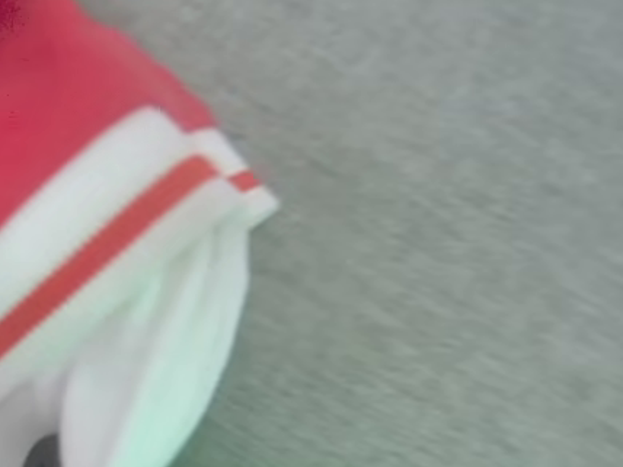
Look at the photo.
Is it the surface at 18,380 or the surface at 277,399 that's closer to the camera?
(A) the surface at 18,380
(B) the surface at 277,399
(A) the surface at 18,380
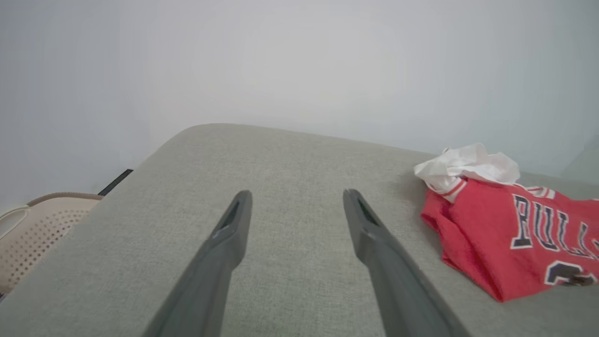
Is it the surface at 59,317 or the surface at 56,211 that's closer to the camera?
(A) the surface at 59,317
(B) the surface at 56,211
(A) the surface at 59,317
